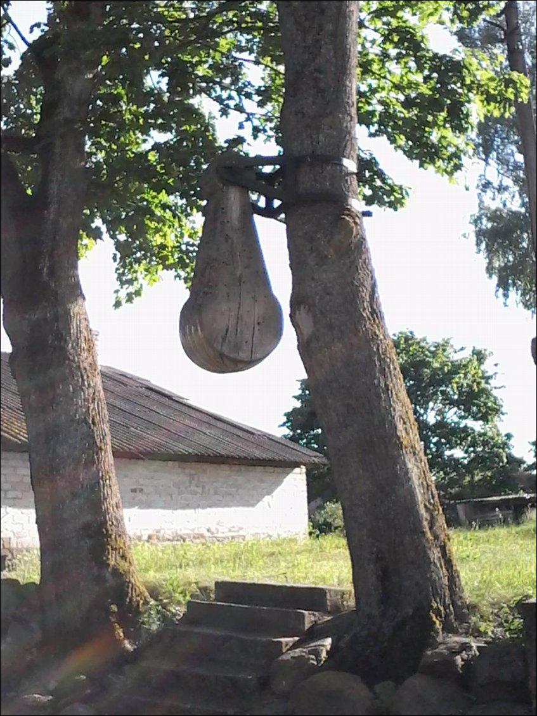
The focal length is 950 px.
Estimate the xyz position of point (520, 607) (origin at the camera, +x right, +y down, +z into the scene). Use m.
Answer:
(1.52, 1.51, 5.72)

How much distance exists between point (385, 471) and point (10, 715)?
3.26 m

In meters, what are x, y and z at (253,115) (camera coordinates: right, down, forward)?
(-0.16, -2.63, 10.23)

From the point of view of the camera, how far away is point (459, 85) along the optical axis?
9.64 meters

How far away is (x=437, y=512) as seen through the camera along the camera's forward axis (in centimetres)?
604

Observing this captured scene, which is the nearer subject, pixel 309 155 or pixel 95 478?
pixel 309 155

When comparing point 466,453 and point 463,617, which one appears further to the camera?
point 466,453

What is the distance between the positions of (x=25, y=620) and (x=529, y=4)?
77.4ft

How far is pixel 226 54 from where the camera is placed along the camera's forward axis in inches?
407

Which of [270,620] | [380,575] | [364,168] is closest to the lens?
[380,575]

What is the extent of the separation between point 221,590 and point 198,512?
916 centimetres

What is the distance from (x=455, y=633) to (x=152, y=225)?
6.59 meters

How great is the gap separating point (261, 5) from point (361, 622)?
687 cm

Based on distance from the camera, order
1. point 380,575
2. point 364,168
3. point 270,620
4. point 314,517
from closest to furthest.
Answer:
point 380,575 < point 270,620 < point 364,168 < point 314,517

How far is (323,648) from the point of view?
6102mm

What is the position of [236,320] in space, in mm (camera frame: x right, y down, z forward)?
(-178, -212, 5324)

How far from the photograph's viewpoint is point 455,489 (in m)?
21.6

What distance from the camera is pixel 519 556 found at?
389 inches

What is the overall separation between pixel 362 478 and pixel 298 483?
13900 mm

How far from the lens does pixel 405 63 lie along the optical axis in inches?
397

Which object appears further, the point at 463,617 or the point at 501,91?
the point at 501,91

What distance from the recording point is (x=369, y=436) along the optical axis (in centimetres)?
590

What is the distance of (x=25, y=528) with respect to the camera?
14.0 metres
